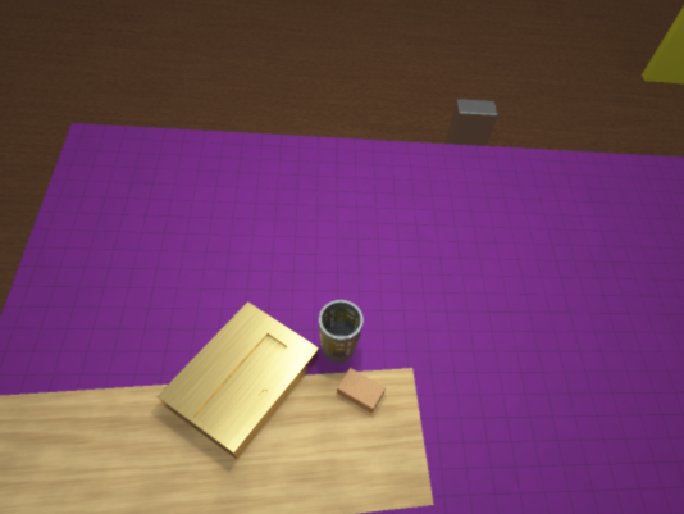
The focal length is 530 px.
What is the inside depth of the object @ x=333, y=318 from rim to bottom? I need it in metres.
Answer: 0.092 m
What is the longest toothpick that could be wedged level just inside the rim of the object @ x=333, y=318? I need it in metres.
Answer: 0.055 m
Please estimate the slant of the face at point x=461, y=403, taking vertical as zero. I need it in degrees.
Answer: 90°
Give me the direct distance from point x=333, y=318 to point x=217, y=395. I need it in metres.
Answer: 0.196 m
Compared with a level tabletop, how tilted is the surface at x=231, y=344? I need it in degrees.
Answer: 0°
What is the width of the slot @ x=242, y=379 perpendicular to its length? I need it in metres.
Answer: 0.038 m
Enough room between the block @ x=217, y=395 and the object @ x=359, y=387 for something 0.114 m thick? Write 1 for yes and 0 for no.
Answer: 0
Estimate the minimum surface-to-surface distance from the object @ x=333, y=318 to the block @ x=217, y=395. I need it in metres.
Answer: 0.006 m
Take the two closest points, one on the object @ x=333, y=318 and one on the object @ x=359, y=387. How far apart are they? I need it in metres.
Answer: 0.018 m
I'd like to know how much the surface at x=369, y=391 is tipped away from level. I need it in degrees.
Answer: 0°
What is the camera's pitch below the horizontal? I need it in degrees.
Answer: 55°
